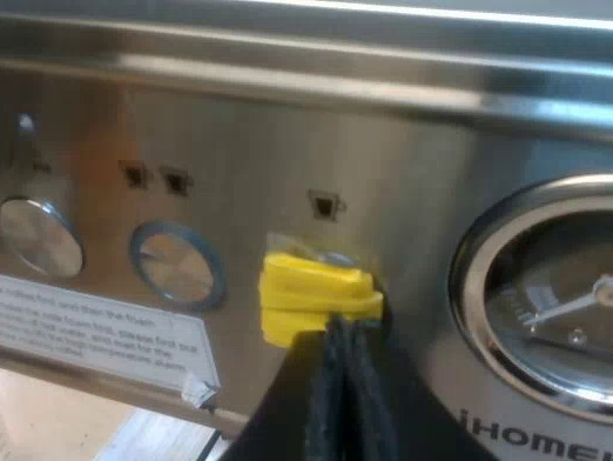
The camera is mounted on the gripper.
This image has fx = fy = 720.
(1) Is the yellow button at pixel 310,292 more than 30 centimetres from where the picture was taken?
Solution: no
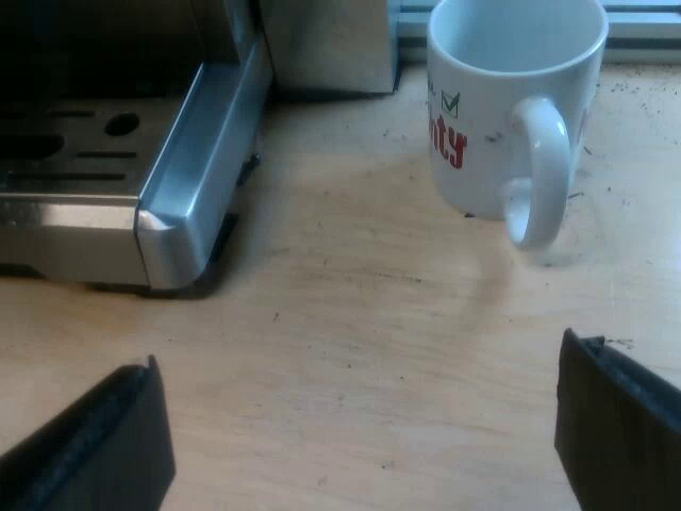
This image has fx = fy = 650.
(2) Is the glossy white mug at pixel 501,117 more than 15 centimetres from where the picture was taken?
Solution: yes
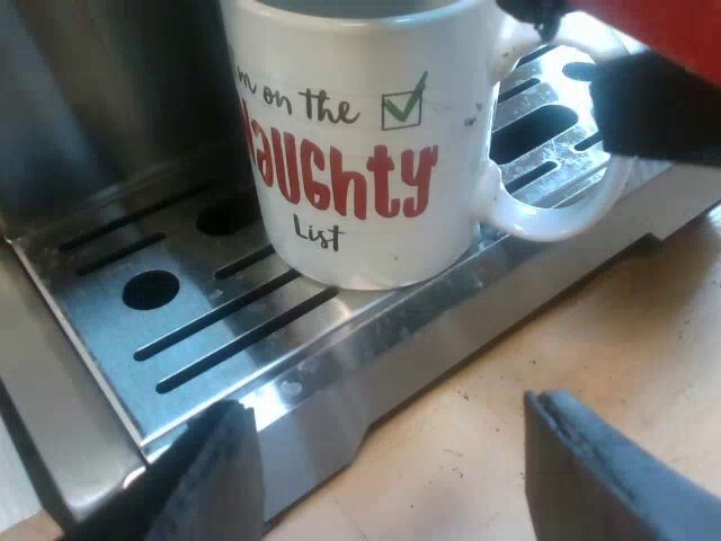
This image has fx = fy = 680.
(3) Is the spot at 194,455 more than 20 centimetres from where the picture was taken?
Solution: no
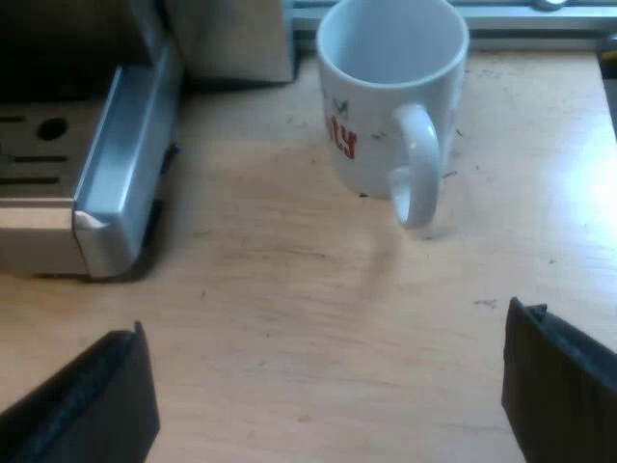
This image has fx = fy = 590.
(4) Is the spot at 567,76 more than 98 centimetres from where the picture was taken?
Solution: no
